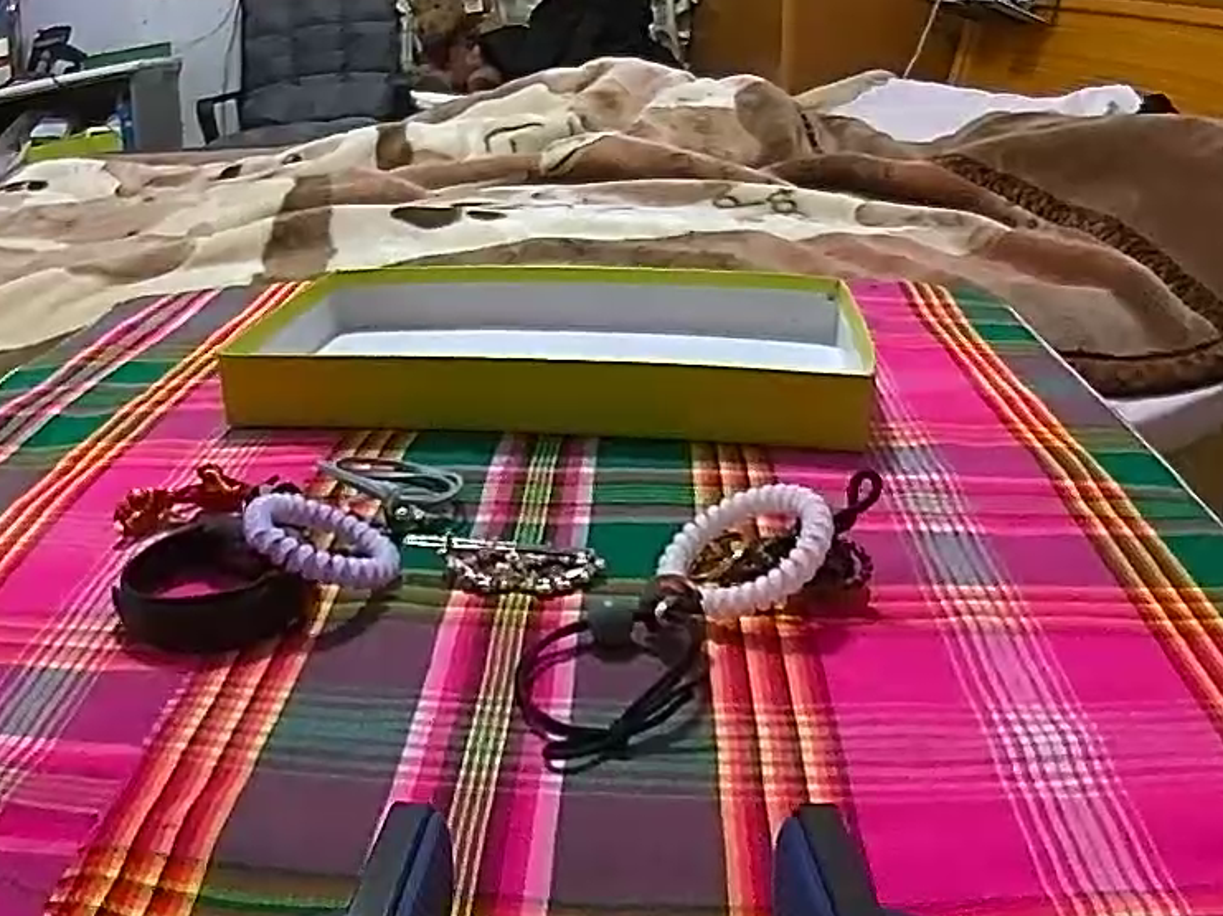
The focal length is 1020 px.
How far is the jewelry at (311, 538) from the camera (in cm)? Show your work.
Physical size ≈ 5.1 cm
Edges: (243, 514), (399, 571)
Size in the image = √((399 - 243)² + (571 - 514)²) = 166 px
Depth = focal length · physical size / size in the image = 1020 · 5.1 / 166 = 31.3 cm
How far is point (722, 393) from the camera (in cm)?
39.4
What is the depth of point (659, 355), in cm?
49.6
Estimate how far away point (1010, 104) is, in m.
1.547
